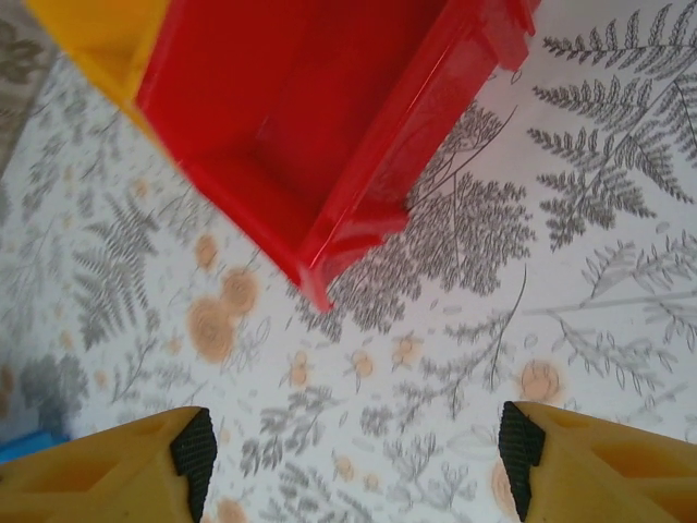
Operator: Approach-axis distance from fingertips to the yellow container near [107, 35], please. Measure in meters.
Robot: 0.238 m
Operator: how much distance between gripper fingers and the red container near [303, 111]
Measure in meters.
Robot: 0.194 m
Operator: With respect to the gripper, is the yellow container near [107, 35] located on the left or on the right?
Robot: left
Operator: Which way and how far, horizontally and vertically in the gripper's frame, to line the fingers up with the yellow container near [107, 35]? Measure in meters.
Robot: left: 0.156 m, then up: 0.089 m
